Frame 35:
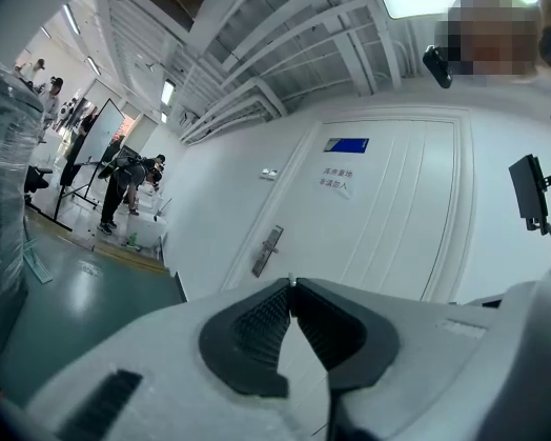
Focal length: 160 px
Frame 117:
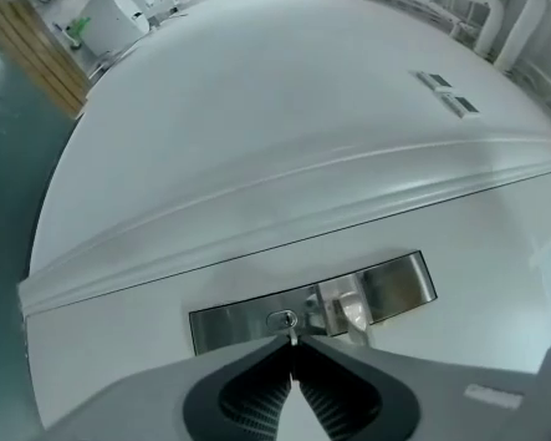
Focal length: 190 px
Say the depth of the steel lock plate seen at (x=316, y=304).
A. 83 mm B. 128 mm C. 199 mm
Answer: C
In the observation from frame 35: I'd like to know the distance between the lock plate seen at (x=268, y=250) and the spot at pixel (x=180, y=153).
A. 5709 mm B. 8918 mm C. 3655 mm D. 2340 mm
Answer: A
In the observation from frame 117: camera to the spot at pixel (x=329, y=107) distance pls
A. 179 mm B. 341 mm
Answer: B
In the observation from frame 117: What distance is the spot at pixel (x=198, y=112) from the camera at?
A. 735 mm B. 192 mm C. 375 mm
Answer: C
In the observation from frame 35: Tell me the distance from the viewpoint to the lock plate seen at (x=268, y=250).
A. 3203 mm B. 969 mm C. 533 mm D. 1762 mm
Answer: B
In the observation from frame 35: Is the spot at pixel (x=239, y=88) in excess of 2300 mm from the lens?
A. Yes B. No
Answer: B
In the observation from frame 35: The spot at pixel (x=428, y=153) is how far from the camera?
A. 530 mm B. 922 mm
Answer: A
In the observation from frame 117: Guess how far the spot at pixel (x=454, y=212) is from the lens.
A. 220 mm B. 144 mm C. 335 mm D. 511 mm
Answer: A
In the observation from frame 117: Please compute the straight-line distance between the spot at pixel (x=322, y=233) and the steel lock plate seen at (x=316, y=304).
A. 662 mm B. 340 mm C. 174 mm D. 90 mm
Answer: D
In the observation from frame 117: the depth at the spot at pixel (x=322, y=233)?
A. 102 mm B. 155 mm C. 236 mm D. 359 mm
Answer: C
